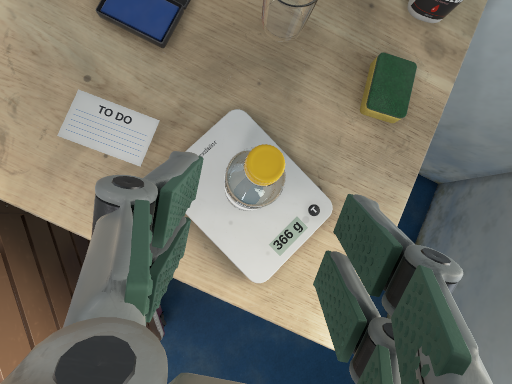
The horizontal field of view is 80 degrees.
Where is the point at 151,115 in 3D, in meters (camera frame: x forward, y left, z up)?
(0.462, 0.159, 0.117)

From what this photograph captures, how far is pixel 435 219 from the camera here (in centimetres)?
133.1

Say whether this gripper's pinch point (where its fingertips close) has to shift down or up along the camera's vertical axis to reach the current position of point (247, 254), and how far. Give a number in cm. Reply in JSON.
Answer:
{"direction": "down", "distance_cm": 7.1}

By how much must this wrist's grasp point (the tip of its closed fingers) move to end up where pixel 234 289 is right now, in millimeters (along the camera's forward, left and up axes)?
(325, 35, -125)

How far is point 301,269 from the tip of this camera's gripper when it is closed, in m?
0.358

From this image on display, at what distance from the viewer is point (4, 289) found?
472 mm

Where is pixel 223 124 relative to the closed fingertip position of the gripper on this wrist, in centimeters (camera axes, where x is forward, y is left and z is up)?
(32.6, 5.2, 12.2)

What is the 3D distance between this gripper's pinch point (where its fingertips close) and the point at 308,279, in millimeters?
364

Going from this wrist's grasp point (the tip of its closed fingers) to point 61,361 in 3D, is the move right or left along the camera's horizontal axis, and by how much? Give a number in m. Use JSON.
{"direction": "left", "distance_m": 0.024}

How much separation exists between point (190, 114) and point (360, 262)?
0.410 meters

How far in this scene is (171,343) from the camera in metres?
1.246

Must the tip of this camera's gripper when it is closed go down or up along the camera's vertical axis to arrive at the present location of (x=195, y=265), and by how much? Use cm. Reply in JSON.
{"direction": "down", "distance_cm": 8.9}

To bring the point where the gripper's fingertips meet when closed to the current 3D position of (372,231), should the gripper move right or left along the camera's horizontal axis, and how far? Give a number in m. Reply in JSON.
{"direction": "right", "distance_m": 0.038}

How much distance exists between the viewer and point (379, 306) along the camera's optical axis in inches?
53.08

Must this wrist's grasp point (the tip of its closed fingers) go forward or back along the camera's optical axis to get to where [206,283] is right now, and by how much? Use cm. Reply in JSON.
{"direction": "forward", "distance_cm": 32.1}

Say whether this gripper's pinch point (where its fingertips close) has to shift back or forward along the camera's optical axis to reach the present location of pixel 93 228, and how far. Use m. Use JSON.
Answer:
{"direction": "back", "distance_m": 0.046}

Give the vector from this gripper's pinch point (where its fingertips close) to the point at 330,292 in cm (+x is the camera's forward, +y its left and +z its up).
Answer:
(0.2, -2.9, -2.3)

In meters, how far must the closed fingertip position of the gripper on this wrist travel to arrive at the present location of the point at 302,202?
0.335

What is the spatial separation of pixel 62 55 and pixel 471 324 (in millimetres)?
1247

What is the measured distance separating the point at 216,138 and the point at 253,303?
25.3 centimetres
